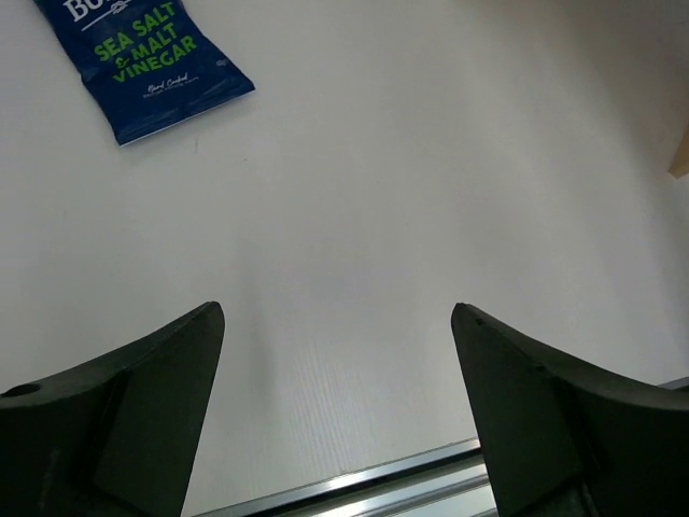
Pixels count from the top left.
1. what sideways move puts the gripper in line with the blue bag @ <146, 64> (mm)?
Left by 181 mm.
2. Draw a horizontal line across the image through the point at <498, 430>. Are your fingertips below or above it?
Above.
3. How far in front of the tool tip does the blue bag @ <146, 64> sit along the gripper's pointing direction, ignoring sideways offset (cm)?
29.9 cm.
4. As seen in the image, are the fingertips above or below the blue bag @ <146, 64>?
Below.
